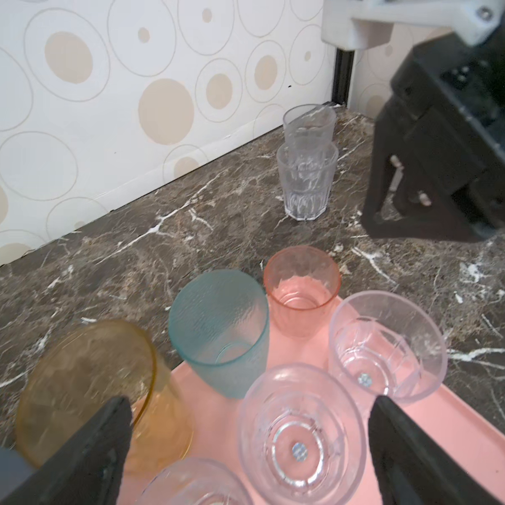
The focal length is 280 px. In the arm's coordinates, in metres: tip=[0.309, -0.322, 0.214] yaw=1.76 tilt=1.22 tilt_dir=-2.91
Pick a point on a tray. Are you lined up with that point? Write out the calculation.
Tray: at (461, 432)
Spot straight below the gripper: (271, 489)
Gap right in the picture ≈ 0.168 m
Gap up in the picture ≈ 0.034 m
Picture right, in the arm's axes = (cos(yaw), sin(yaw)) = (cos(1.76), sin(1.76)) = (-0.188, 0.982)
Picture up, in the arm's axes = (-sin(yaw), cos(yaw)) = (-0.982, -0.188)
Move = gap right × picture right + gap up × picture up = 0.168 × (-0.188, 0.982) + 0.034 × (-0.982, -0.188) = (-0.065, 0.159) m
New position = tip + move = (0.309, -0.322) + (-0.065, 0.159) = (0.244, -0.163) m
Length of the move = √((-0.065)² + 0.159²) = 0.172 m
Lined up (within 0.02 m)? 0.172 ≥ 0.02, so no
